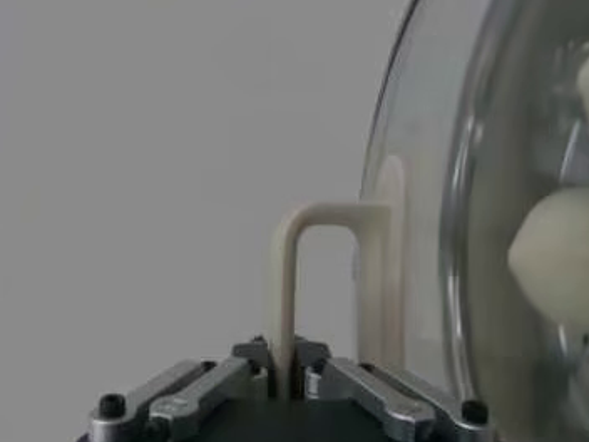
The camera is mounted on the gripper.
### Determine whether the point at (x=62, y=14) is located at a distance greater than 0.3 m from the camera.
Yes

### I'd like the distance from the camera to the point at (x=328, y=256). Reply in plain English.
From the viewpoint of this photo, the point at (x=328, y=256) is 0.545 m away.

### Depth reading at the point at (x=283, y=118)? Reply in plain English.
From the viewpoint of this photo, the point at (x=283, y=118) is 0.548 m away.

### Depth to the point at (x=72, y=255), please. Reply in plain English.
The point at (x=72, y=255) has a depth from the camera of 0.530 m.

